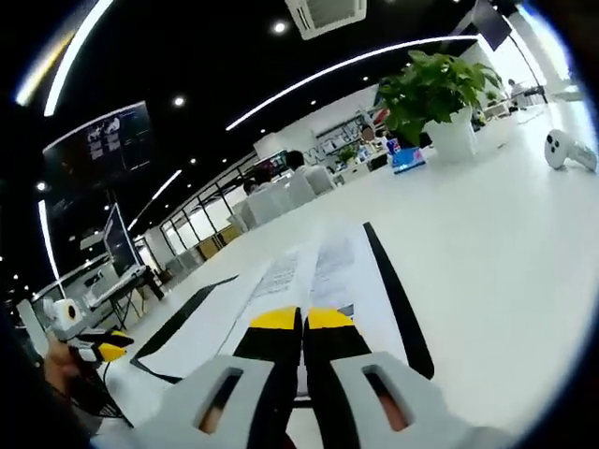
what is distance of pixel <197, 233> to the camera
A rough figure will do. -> Looks like 529 centimetres.
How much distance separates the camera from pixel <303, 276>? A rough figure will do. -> Depth: 27 centimetres.
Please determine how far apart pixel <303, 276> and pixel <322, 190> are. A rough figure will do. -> Around 201 centimetres, point to point.
